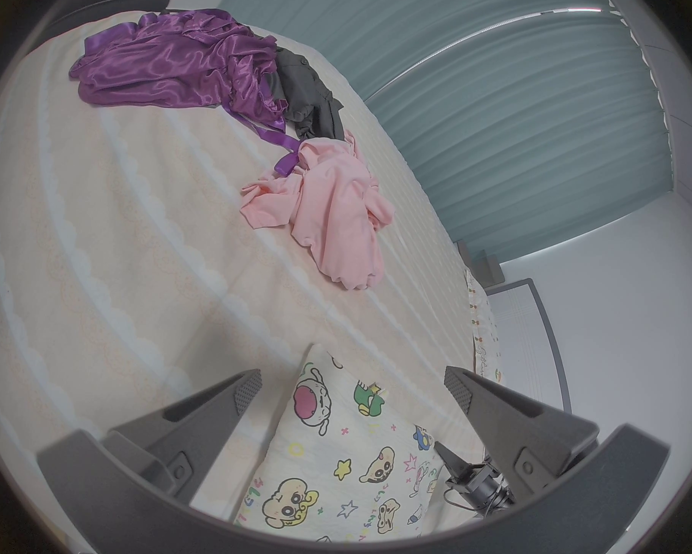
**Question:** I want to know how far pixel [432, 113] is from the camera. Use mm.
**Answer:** 944 mm

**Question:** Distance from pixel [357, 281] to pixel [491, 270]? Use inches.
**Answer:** 65.1 in

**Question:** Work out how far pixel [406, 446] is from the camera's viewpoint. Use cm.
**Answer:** 19.6 cm

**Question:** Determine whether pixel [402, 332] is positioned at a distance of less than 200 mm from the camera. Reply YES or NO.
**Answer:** NO

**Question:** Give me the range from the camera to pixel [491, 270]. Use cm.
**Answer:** 139.5 cm

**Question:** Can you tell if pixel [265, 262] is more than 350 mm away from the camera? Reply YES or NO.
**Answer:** NO

